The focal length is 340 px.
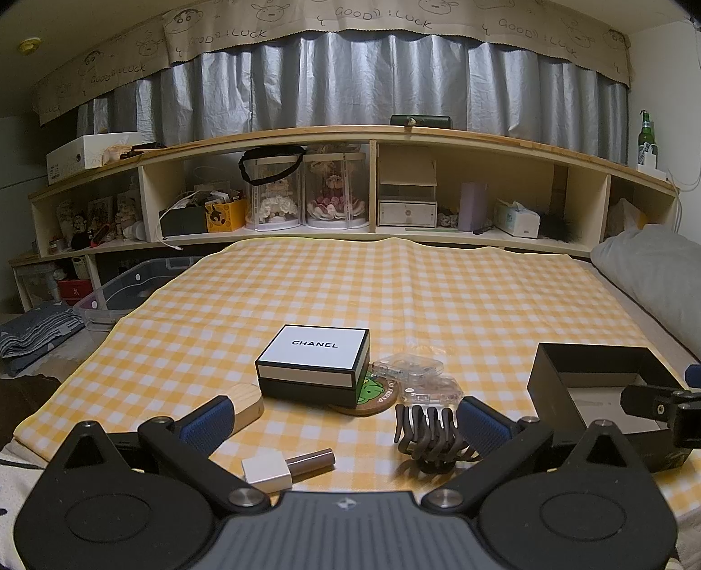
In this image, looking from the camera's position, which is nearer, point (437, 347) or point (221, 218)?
point (437, 347)

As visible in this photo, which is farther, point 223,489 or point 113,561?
point 223,489

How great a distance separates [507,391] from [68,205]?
1.612 metres

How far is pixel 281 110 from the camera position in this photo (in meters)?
1.076

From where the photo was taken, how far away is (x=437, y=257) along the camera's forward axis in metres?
0.787

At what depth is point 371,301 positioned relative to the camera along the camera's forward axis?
59.9 cm

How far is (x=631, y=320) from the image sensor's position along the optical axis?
53.1 centimetres

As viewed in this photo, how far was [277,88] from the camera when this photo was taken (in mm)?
1045

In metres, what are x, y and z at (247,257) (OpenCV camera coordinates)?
(-0.243, -0.068, 0.773)

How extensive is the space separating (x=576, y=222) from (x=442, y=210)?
18.58 inches

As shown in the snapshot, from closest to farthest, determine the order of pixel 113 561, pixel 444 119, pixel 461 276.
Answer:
pixel 113 561
pixel 461 276
pixel 444 119

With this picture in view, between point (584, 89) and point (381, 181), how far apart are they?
2.978 ft

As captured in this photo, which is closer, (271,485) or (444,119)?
(271,485)

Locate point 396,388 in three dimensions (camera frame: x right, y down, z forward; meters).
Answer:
(0.055, 0.123, 0.387)

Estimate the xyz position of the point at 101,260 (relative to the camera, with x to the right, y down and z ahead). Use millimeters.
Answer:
(-935, -120, 1018)

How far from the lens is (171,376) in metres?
0.390

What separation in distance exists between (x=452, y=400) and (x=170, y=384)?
34.8 centimetres

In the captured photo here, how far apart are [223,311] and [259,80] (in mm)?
941

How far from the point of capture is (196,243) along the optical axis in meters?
0.931

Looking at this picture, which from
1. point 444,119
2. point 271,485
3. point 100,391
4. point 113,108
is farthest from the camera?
point 113,108

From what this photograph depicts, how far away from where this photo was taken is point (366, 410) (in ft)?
1.155

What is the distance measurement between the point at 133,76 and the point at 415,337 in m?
1.451

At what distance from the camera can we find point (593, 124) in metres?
0.905
